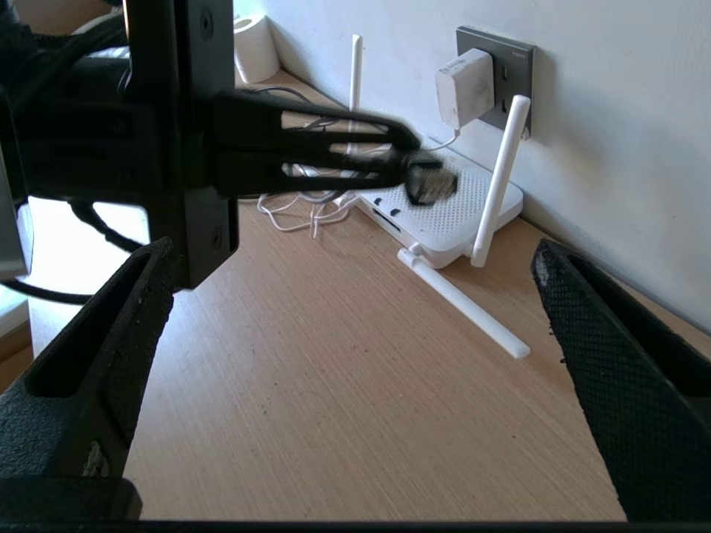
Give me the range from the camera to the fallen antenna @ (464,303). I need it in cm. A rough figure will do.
45 centimetres
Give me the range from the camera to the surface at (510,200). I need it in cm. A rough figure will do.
51 centimetres
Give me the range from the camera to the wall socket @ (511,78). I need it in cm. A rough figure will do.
43 centimetres
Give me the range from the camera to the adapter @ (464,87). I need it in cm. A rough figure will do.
44 centimetres
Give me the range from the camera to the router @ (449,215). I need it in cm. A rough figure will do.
51 centimetres
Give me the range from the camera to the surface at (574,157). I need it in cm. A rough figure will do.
42 centimetres
